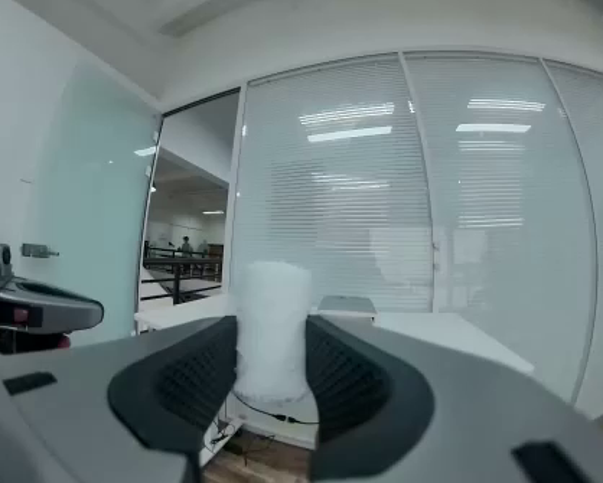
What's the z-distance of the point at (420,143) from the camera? 947 millimetres
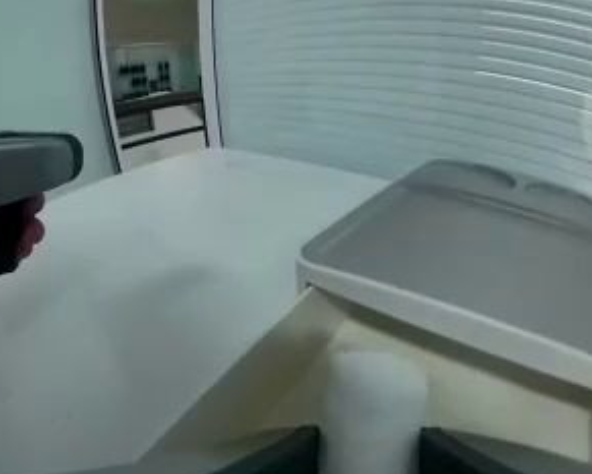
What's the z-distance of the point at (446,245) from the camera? 158 millimetres
